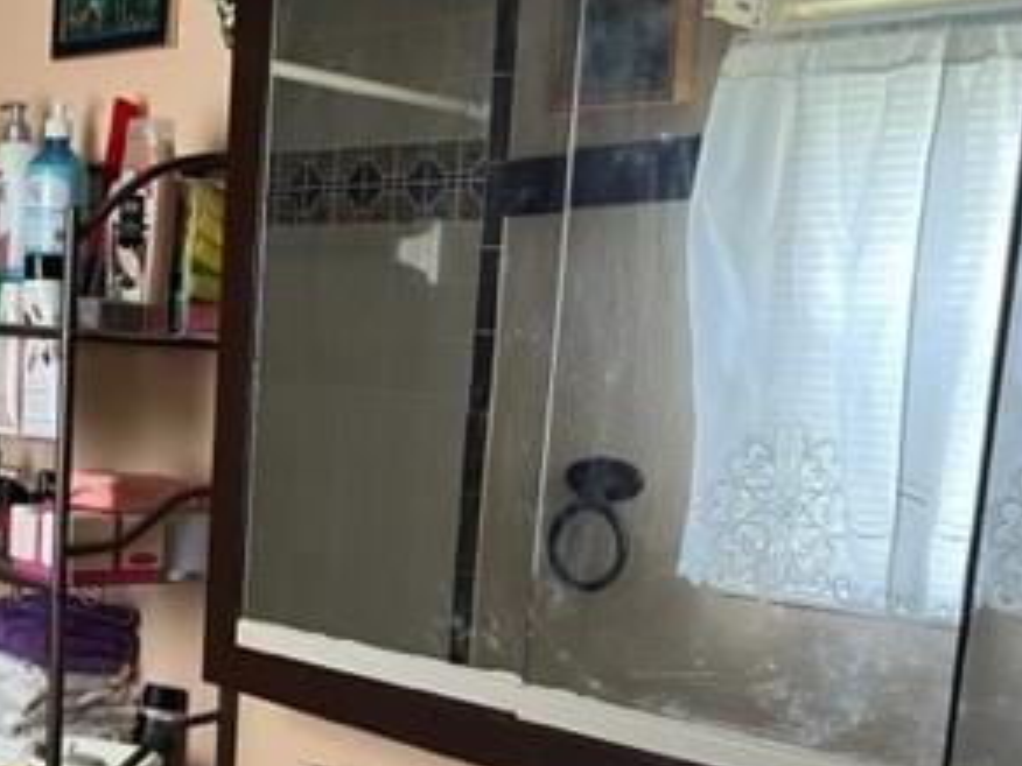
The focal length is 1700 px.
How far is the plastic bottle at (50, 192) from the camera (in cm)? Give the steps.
Endpoints: (59, 104), (44, 279)
Physical size ≈ 18.2 cm
Size in pixels = √((59 - 44)² + (279 - 104)²) = 176 px
Depth = focal length · physical size / size in pixels = 1700 · 18.2 / 176 = 175.8 cm
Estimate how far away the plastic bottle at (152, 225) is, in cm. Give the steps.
Endpoints: (162, 118), (142, 325)
Physical size ≈ 21.7 cm
Size in pixels = √((162 - 142)² + (325 - 118)²) = 208 px
Depth = focal length · physical size / size in pixels = 1700 · 21.7 / 208 = 177.4 cm
